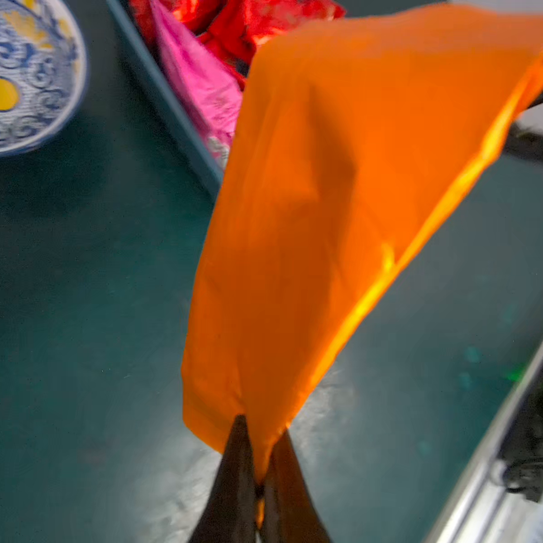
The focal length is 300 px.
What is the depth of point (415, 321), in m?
0.31
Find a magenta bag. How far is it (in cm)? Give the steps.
Position in the image: (203, 83)
Opposite edges: (174, 91), (222, 63)
Size in pixels = sqrt((222 - 174)^2 + (91 - 63)^2) = 56 px
Physical size: about 3.3 cm
Distance = focal length * physical size / size in pixels = 300 * 3.3 / 56 = 17.7 cm
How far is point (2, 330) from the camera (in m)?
0.20
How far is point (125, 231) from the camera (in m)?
0.23
